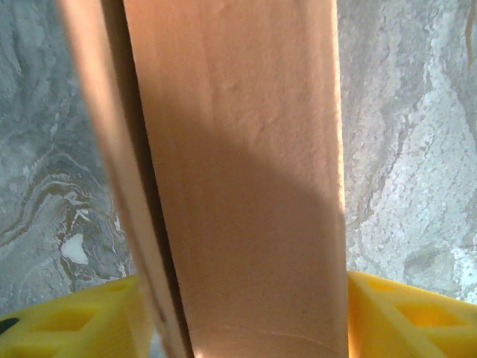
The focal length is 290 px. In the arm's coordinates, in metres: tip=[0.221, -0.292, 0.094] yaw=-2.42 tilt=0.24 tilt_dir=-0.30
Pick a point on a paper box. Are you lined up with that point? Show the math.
Paper box: at (238, 186)
Where the gripper would land: (246, 289)
Gap right in the image ≈ 0.001 m
Gap up in the image ≈ 0.039 m
Image right, in the arm's axes = (cos(yaw), sin(yaw)) = (cos(-2.42), sin(-2.42)) = (-0.751, -0.661)
Image up, in the arm's axes = (-sin(yaw), cos(yaw)) = (0.661, -0.751)
Move = gap right × image right + gap up × image up = 0.001 × (-0.751, -0.661) + 0.039 × (0.661, -0.751) = (0.025, -0.030) m
Goal = tip + move = (0.221, -0.292) + (0.025, -0.030) = (0.246, -0.322) m
Length of the move = √(0.025² + (-0.030)²) = 0.039 m
Lined up (within 0.02 m)? 0.039 ≥ 0.02, so no
